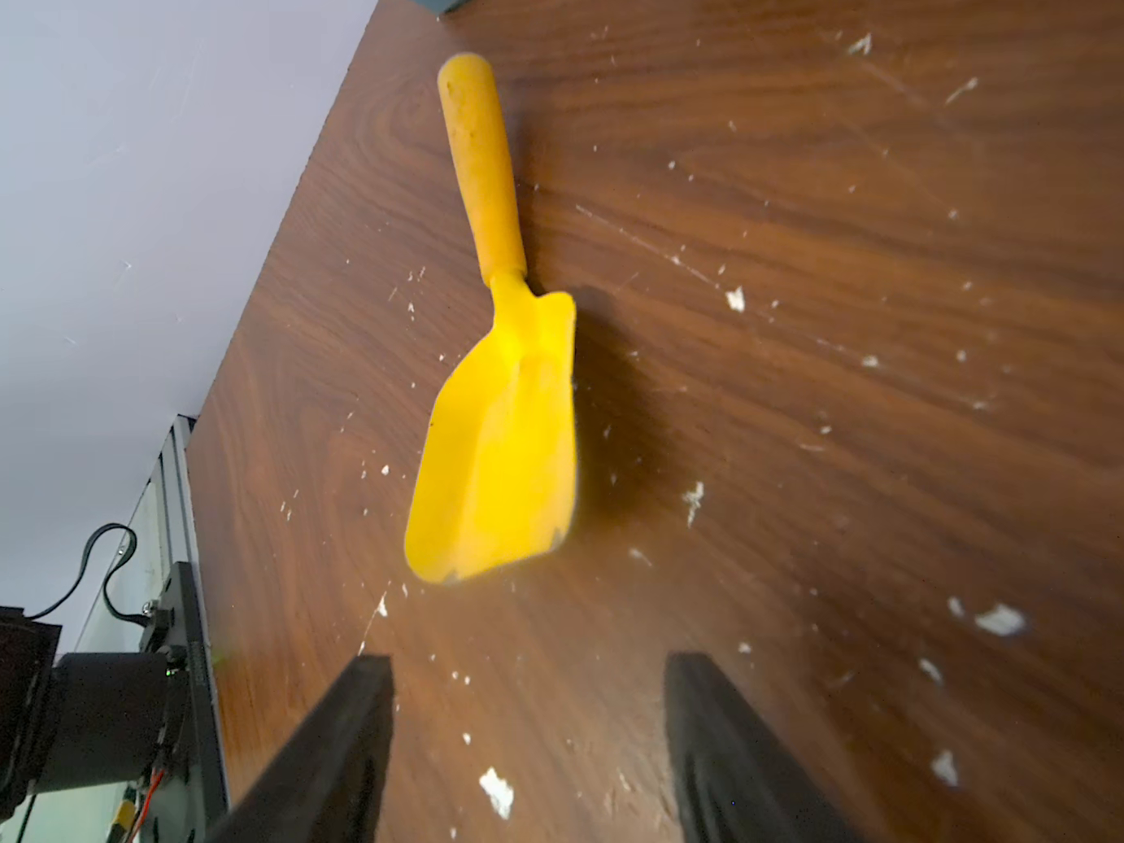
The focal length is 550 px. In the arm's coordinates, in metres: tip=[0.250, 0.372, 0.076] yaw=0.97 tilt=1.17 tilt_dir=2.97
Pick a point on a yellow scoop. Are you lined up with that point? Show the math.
Yellow scoop: pixel (496, 473)
Where the gripper would land if lowered straight down: (670, 693)
Offset right in the image ≈ -0.043 m
Offset up in the image ≈ 0.058 m
Image right, in the arm's axes = (cos(yaw), sin(yaw)) = (cos(0.97), sin(0.97)) = (0.565, 0.825)
Image up, in the arm's axes = (-sin(yaw), cos(yaw)) = (-0.825, 0.565)
Move = offset right × image right + offset up × image up = -0.043 × (0.565, 0.825) + 0.058 × (-0.825, 0.565) = (-0.072, -0.003) m
Goal = tip + move = (0.250, 0.372) + (-0.072, -0.003) = (0.178, 0.369) m
Distance to move = √((-0.072)² + (-0.003)²) = 0.072 m
Lined up (within 0.02 m)? 0.072 ≥ 0.02, so no
